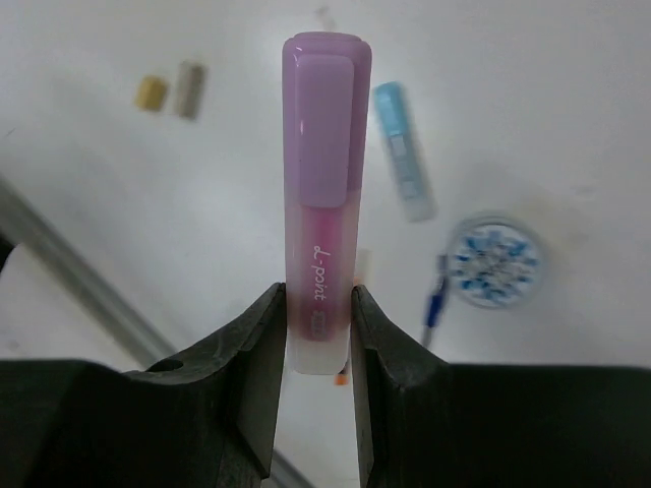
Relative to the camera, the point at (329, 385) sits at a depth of 41.0 centimeters.
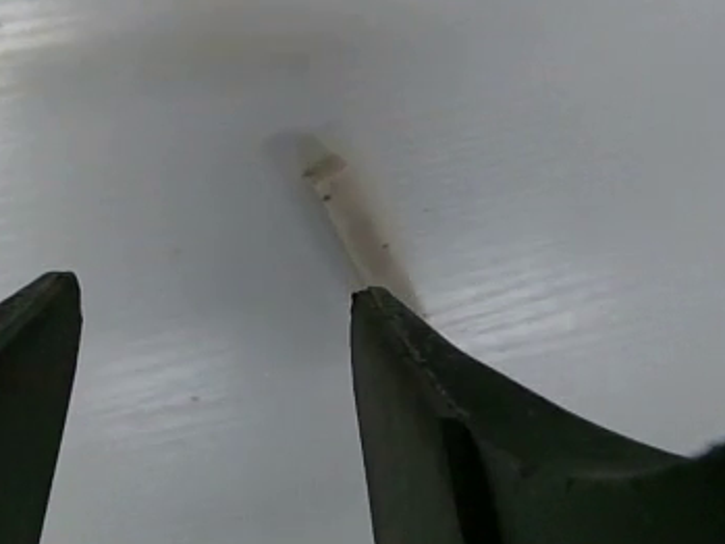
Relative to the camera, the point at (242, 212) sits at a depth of 23.8 centimeters.
